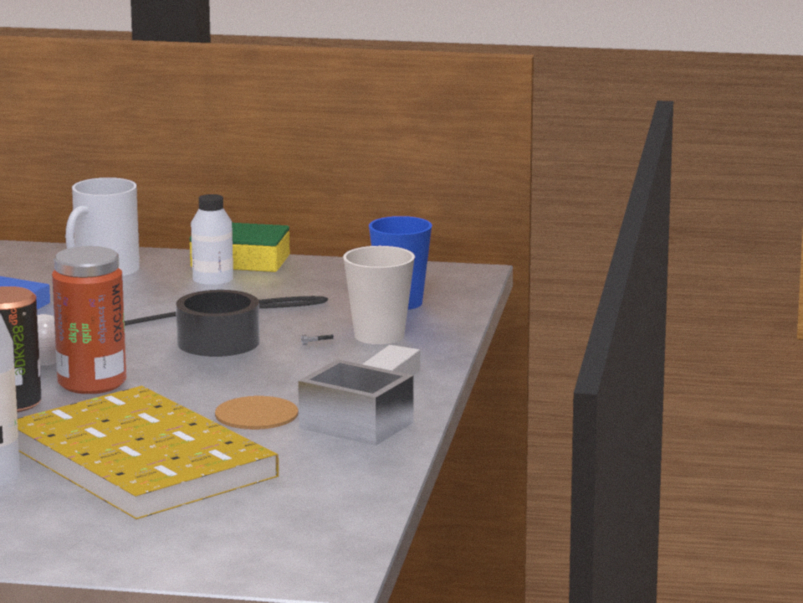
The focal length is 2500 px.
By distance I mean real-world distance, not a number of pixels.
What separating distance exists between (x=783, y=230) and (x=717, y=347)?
792 millimetres

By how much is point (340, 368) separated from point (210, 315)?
0.225 metres

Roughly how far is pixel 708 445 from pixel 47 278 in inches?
62.81

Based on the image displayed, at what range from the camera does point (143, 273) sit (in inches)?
121.62

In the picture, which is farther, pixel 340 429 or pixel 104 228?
pixel 104 228

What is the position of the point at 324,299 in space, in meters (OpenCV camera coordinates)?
(-0.092, -0.002, 2.977)

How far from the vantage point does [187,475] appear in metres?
2.417

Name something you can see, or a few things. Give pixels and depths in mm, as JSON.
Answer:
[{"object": "bolt", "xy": [314, 338], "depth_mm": 2841}]

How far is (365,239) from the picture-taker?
3.232 meters

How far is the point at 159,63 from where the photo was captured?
10.506ft

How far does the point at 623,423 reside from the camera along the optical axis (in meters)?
2.432

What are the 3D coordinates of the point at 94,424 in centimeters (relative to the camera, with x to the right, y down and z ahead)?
(-31.2, 12.5, 254.4)

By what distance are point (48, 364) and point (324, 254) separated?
1.891ft

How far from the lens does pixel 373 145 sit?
10.465ft

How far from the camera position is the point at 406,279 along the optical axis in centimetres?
282.4

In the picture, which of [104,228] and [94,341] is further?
[104,228]

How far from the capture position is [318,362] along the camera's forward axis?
278.7cm

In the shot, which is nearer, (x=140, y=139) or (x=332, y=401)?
(x=332, y=401)
